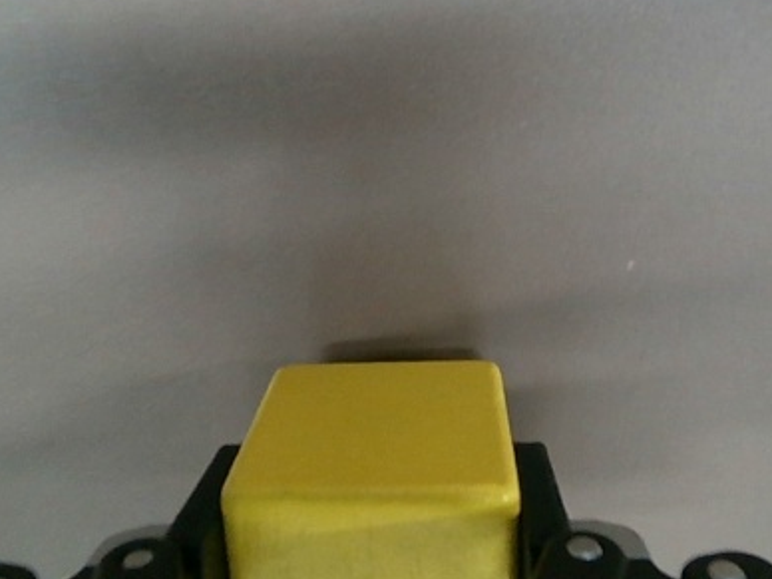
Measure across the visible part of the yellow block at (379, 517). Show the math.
Real size ≈ 4.7 cm
Opposite edges: (225, 517), (516, 517)
Size in the image = 516 - 225 = 291 px
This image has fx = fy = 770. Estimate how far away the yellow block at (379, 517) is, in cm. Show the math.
Distance = focal length · real size / size in the image = 770 · 4.7 / 291 = 12.4 cm
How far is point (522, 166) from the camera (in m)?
0.17
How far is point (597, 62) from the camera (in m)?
0.16
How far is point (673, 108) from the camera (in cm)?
16.1
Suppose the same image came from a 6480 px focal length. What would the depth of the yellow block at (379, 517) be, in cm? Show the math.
Distance = focal length · real size / size in the image = 6480 · 4.7 / 291 = 104.7 cm
